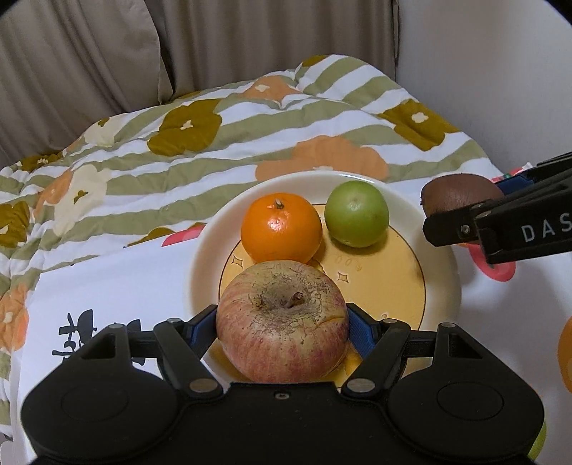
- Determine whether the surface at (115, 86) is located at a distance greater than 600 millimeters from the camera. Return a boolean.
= true
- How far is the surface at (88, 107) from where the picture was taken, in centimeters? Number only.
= 84.5
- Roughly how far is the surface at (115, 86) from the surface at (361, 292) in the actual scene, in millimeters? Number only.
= 1211
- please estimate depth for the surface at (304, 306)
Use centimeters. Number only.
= 12.2
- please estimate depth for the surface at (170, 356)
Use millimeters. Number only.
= 74
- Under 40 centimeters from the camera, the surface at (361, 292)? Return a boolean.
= true
